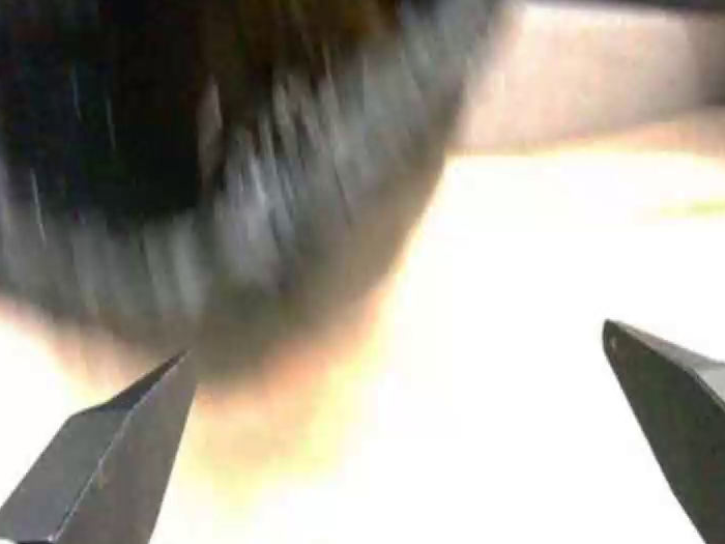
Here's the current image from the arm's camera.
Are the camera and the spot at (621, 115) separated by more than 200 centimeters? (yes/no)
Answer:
No
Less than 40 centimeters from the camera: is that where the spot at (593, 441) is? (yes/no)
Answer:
No
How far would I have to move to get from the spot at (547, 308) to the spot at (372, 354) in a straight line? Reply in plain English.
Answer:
roughly 23.4 centimeters
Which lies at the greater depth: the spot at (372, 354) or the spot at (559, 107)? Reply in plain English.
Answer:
The spot at (559, 107) is the farther one.
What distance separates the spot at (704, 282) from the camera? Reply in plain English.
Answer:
Its depth is about 70.2 centimeters.
